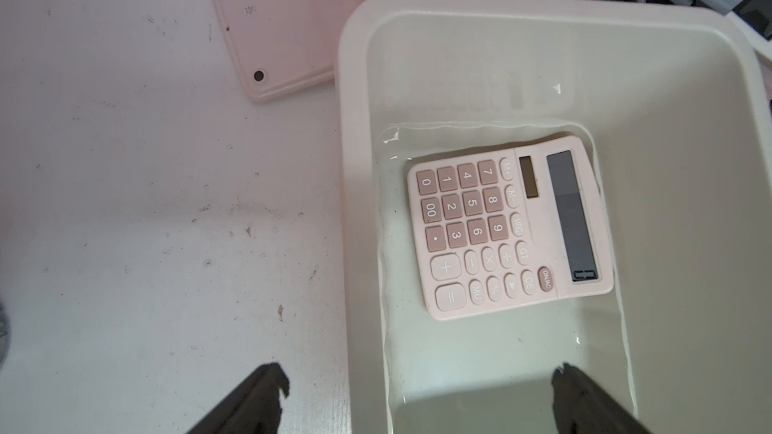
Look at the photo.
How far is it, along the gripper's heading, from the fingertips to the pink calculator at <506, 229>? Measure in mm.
151 millimeters

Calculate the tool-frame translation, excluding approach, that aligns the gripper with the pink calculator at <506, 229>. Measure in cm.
right by 7.1 centimeters, then down by 4.1 centimeters

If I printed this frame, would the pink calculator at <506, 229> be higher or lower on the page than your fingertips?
higher

